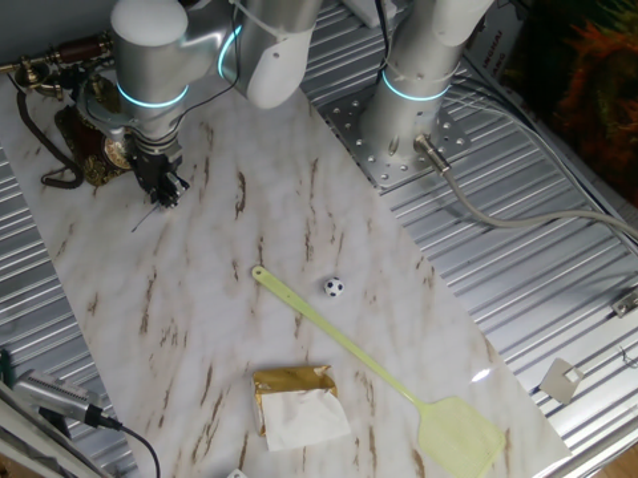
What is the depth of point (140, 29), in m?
0.745
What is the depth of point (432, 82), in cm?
105.1
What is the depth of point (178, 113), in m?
0.903
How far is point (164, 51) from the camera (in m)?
0.780
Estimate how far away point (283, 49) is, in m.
0.776
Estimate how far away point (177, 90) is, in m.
0.858
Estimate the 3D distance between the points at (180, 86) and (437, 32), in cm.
41.1
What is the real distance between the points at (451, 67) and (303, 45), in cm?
36.0
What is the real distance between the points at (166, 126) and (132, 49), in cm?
15.2
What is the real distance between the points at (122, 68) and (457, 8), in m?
0.490
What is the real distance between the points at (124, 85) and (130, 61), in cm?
5.8
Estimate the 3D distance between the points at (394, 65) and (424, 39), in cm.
9.3
